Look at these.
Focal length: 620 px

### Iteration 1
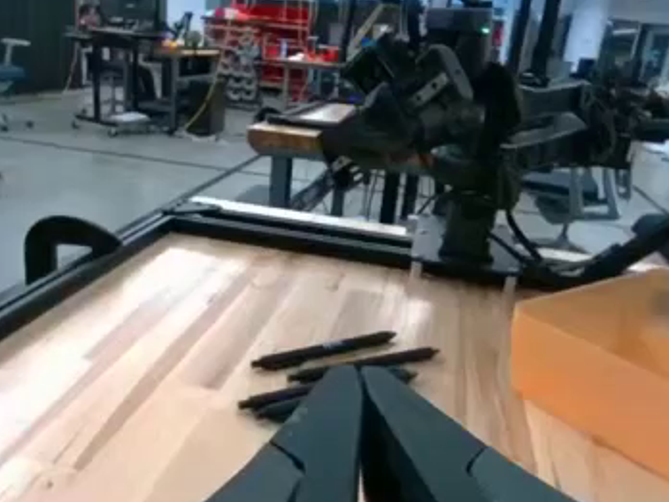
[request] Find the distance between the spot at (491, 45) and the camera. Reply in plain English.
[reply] Its depth is about 611 millimetres.
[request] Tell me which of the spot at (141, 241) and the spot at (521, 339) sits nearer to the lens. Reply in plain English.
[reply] the spot at (521, 339)
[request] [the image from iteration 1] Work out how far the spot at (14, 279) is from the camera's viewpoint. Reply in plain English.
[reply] Somewhere near 2828 millimetres.
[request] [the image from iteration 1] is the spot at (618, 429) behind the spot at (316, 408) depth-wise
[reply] Yes

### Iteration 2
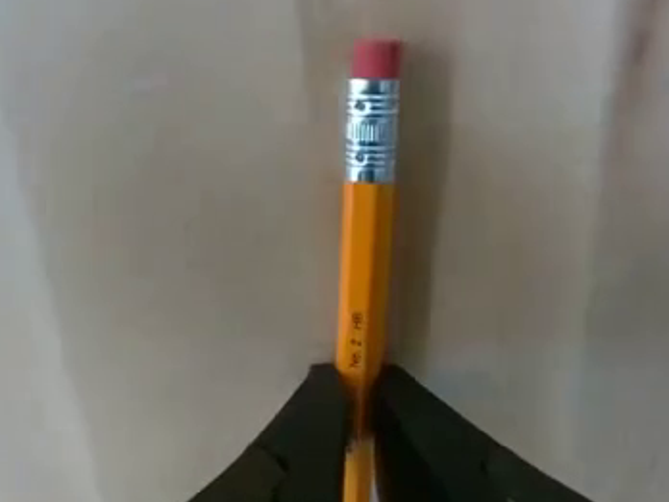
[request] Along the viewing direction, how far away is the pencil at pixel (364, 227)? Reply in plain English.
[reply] 92 millimetres, roughly.
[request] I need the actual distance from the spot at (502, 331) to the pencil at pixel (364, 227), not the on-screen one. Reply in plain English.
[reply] approx 33 millimetres
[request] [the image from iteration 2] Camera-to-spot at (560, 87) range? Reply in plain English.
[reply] About 93 millimetres from the camera.
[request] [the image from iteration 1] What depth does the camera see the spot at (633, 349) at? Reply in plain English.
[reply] The camera is 599 millimetres from the spot at (633, 349).

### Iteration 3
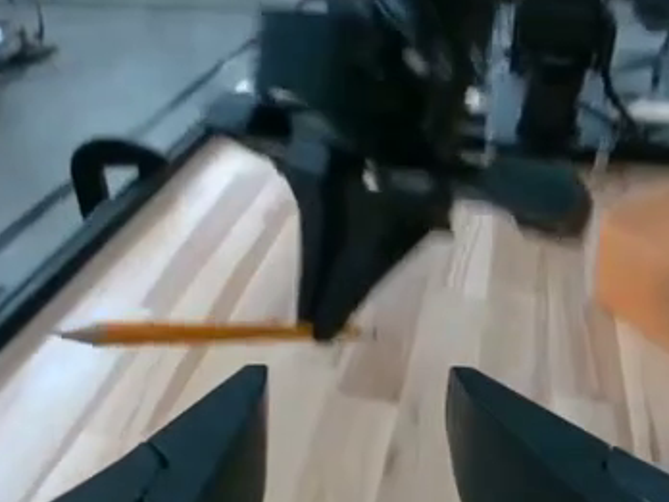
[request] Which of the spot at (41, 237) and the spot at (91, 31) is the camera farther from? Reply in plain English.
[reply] That's the spot at (91, 31).

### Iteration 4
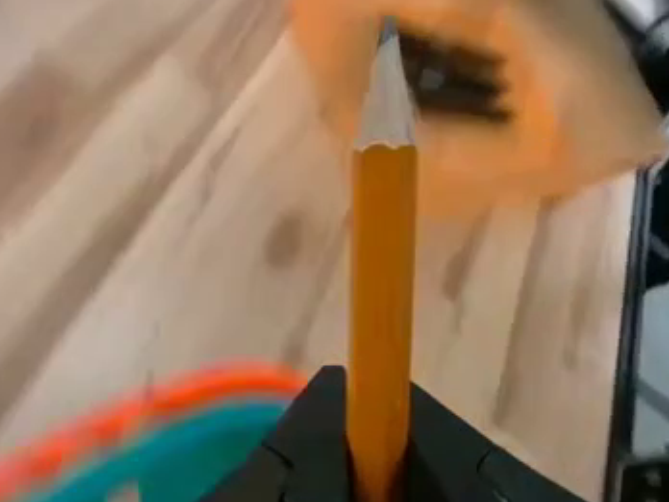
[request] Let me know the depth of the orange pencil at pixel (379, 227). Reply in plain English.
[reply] Roughly 73 millimetres.
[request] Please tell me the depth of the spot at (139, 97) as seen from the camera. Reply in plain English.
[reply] The depth is 328 millimetres.
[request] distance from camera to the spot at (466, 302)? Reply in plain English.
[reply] Approximately 392 millimetres.

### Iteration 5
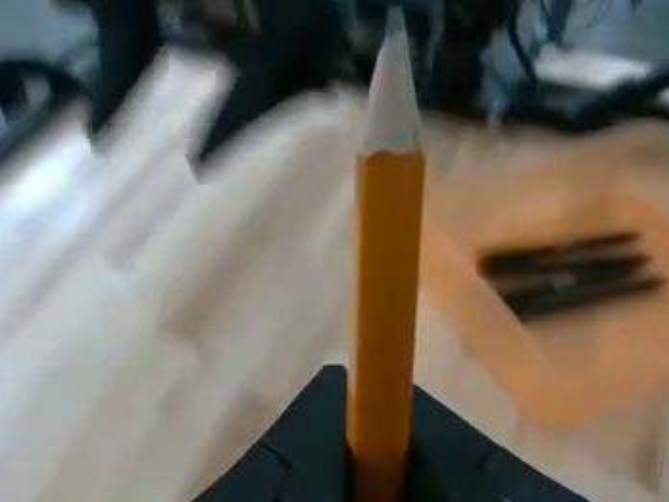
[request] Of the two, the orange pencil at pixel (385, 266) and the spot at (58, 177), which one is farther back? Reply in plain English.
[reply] The spot at (58, 177) sits farther back.
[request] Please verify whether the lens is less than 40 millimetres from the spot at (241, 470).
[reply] No
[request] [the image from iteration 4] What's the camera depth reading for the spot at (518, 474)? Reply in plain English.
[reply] The depth is 67 millimetres.

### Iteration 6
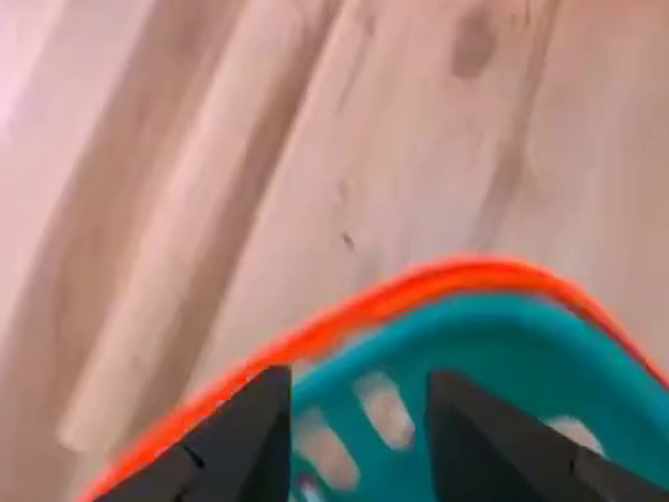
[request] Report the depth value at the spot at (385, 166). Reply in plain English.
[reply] It's about 275 millimetres away.
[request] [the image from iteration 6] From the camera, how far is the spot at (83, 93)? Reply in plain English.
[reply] It's roughly 292 millimetres from the lens.
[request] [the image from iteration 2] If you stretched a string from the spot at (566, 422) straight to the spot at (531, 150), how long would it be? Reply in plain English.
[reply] ~50 millimetres
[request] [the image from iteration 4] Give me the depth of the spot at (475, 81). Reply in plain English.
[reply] I'd estimate 491 millimetres.
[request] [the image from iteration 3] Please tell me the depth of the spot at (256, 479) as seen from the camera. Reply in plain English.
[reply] 88 millimetres or so.
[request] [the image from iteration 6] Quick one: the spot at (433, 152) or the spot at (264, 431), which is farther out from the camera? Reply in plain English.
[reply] The spot at (433, 152) is more distant.
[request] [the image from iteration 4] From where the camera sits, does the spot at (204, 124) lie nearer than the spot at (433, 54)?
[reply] Yes
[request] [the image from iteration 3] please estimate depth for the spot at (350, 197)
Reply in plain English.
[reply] 251 millimetres from the camera.
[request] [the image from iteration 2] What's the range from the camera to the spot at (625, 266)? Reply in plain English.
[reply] Around 102 millimetres.
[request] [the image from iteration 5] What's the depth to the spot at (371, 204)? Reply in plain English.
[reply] About 73 millimetres from the camera.
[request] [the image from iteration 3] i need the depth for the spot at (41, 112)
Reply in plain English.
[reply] Close to 3439 millimetres.
